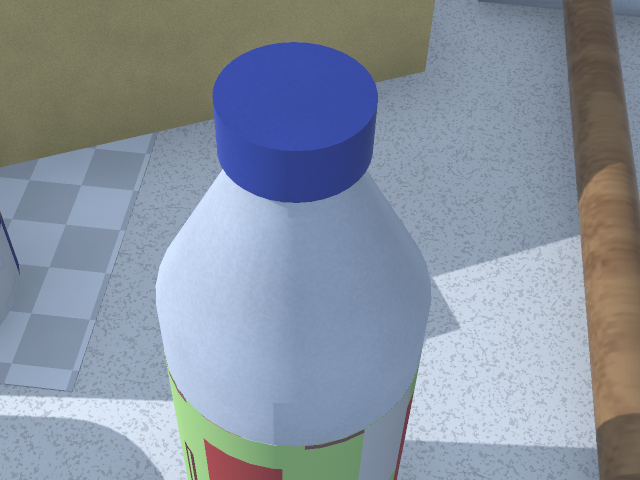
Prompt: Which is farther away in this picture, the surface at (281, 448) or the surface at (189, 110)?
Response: The surface at (189, 110)

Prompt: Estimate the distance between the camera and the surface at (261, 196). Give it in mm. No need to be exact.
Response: Roughly 168 mm

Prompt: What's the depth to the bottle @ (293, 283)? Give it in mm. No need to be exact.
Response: Roughly 179 mm

